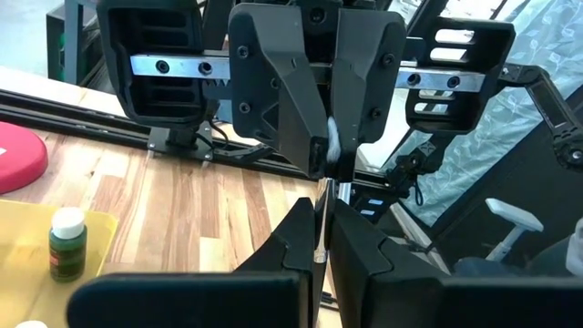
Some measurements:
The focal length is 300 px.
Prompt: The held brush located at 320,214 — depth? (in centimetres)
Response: 9

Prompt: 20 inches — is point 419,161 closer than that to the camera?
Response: no

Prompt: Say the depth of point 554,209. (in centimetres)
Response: 160

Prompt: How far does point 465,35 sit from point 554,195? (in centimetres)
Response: 202

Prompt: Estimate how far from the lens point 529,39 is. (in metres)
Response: 1.81

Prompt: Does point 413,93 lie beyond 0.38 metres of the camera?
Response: no

